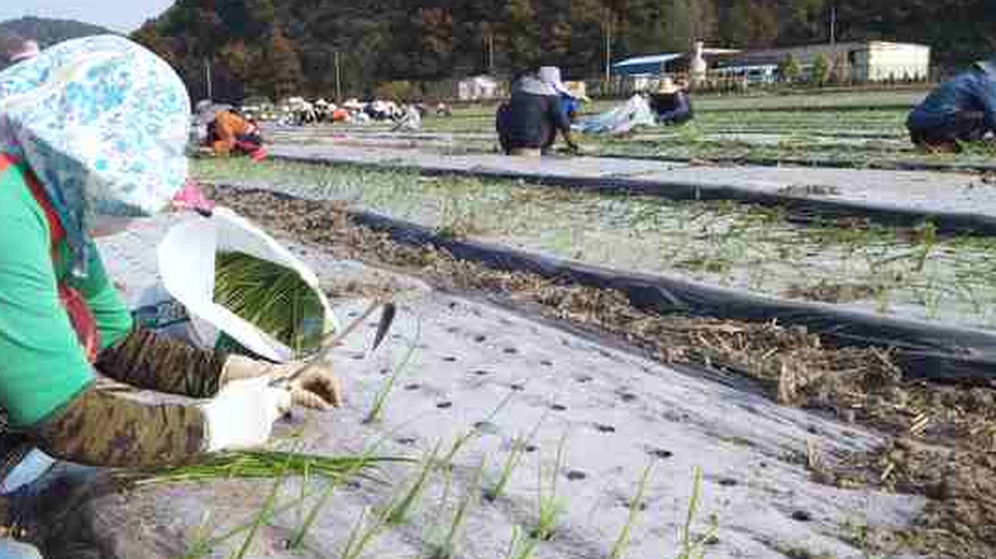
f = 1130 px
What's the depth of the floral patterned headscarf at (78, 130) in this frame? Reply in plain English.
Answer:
The depth is 3.8 ft.
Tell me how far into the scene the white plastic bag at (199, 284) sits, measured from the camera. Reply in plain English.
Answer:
It's 5.6 ft away.
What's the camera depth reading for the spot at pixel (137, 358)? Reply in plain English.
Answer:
Roughly 5.3 ft from the viewpoint.
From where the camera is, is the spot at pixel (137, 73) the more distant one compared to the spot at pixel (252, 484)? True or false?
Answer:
false
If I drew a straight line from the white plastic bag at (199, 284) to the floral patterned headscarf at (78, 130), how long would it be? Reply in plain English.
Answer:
Looks like 1.8 ft.
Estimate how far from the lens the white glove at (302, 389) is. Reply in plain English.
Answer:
Around 5.0 ft.
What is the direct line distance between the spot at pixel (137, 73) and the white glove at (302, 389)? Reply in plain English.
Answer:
approx 1.7 ft
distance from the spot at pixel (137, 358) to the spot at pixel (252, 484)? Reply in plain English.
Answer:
Approximately 0.9 ft.
